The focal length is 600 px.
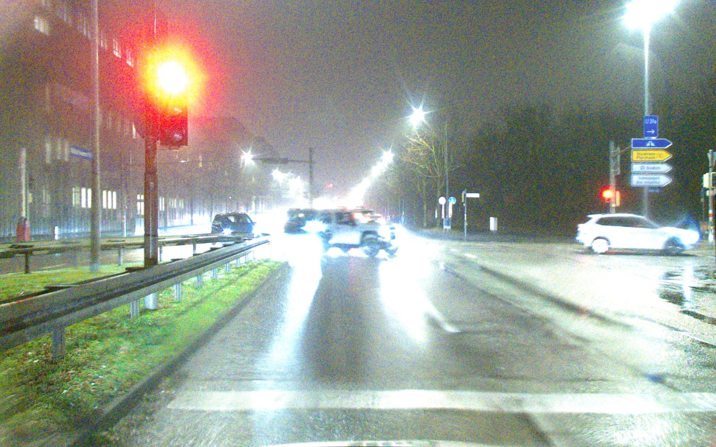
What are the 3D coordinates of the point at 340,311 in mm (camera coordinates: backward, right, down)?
(-9916, -389, 1448)

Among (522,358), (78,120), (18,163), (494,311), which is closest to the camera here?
(522,358)

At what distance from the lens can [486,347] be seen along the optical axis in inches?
288

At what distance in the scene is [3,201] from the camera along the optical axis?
119ft

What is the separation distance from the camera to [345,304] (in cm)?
1071

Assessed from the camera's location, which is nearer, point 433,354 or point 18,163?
point 433,354

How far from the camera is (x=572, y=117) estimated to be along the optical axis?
5429cm

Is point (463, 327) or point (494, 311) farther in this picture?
point (494, 311)

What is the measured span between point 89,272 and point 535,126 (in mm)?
63120

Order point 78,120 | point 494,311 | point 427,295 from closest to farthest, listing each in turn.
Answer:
point 494,311
point 427,295
point 78,120

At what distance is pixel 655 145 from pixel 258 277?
1998cm

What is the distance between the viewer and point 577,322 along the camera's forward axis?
905 centimetres

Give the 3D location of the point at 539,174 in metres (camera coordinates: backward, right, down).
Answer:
(-64.12, 18.67, -4.60)

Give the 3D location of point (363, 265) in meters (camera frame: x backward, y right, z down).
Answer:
(-18.58, -0.02, 1.35)

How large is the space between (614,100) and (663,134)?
100 inches

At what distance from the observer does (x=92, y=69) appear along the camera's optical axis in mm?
13043

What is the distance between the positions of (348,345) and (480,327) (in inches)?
87.8

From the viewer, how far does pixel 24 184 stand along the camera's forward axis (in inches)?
1451

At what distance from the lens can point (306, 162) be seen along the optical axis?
4543 cm

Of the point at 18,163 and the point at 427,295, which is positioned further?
the point at 18,163

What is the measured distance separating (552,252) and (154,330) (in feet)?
64.7

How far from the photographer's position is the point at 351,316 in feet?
31.0

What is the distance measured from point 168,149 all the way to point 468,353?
4973 mm
